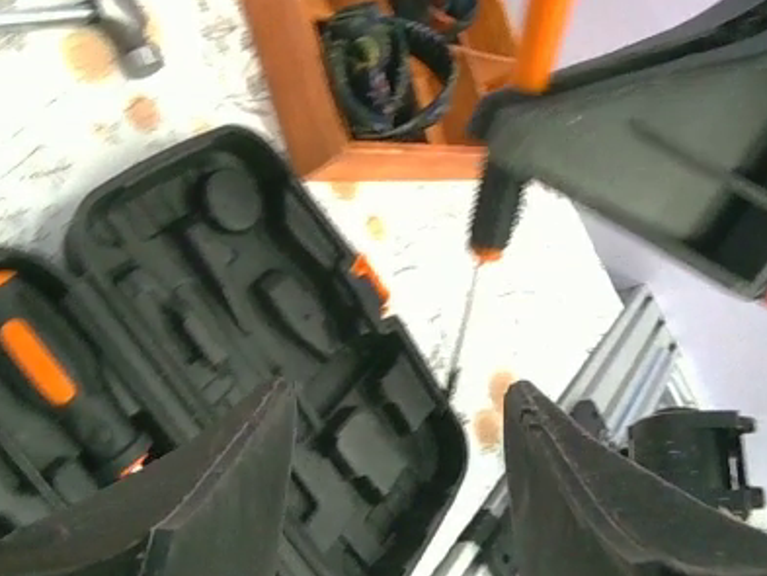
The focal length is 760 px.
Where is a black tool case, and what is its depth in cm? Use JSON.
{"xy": [207, 282], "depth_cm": 39.1}
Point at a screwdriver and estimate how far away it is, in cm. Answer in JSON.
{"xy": [34, 344], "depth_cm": 29.7}
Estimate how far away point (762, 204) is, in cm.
19.4
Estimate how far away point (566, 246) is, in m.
0.717
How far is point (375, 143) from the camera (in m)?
0.473
